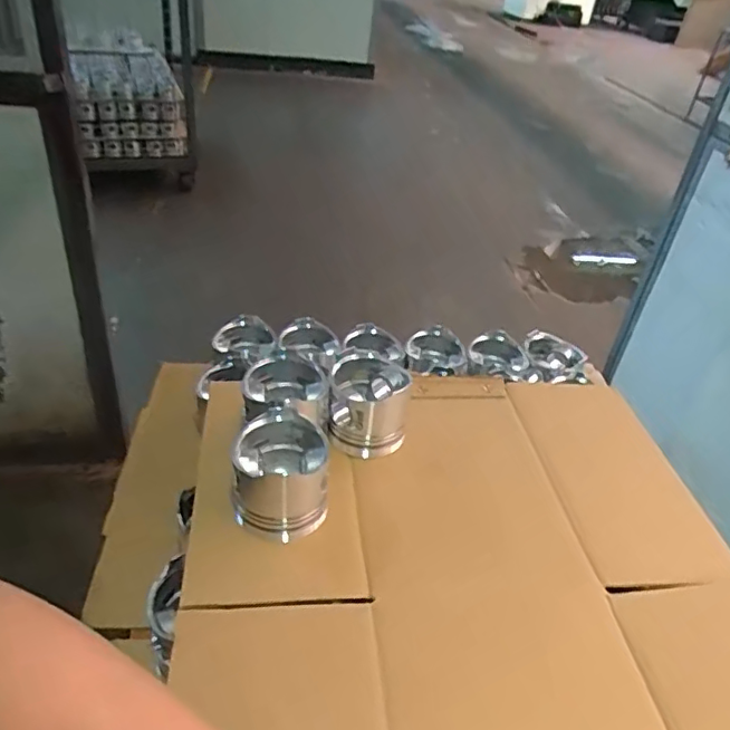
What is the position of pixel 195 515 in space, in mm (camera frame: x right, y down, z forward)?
(-173, 153, 637)

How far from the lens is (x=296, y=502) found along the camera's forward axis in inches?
21.90

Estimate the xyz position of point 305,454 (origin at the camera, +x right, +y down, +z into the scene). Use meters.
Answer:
(-0.057, 0.085, 0.593)

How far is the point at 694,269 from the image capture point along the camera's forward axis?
1.65 m

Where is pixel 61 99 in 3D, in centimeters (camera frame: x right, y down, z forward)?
(-55.7, -48.7, 114.7)

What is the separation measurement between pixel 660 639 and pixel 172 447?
620 millimetres

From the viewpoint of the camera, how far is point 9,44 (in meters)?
1.33

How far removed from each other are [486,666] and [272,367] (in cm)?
36.1

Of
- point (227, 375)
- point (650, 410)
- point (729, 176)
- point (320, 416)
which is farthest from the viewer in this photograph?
point (650, 410)

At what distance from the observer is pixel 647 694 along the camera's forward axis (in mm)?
522

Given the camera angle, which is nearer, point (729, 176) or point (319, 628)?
point (319, 628)

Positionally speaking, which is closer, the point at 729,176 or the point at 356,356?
the point at 356,356

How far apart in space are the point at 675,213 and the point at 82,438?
1729 millimetres

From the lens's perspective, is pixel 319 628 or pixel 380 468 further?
pixel 380 468

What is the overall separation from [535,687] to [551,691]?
14 millimetres

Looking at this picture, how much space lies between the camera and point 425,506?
603mm

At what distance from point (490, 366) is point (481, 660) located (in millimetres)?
434

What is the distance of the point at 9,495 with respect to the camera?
177.4 cm

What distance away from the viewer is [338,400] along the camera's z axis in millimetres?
671

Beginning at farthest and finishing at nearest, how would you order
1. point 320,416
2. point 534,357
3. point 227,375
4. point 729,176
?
point 729,176
point 534,357
point 227,375
point 320,416

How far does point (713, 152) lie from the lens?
4.984ft

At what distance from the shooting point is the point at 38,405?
1.66 metres

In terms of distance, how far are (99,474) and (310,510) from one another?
1.45 meters
